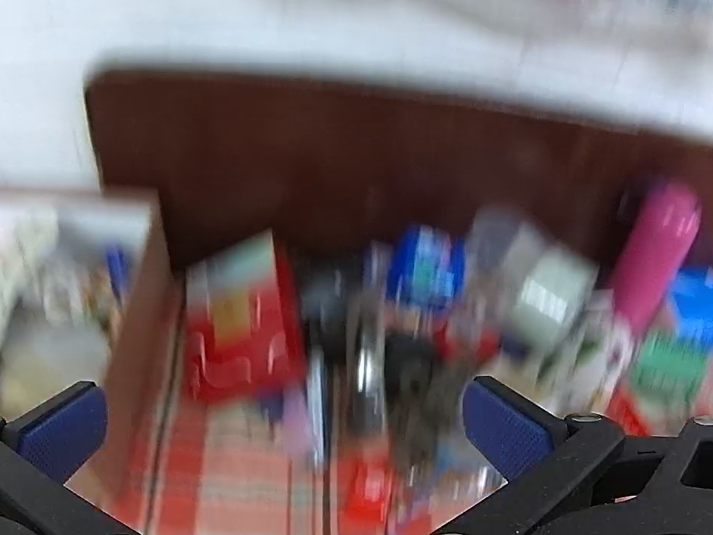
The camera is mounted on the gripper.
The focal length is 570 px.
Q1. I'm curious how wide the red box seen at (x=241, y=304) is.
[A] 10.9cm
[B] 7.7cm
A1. A

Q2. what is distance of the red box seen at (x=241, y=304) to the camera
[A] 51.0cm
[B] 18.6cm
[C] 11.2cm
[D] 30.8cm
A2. A

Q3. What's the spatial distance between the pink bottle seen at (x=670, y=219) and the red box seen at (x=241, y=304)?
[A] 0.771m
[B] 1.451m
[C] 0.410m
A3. C

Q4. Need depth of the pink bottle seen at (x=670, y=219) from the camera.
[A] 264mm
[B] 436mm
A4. B

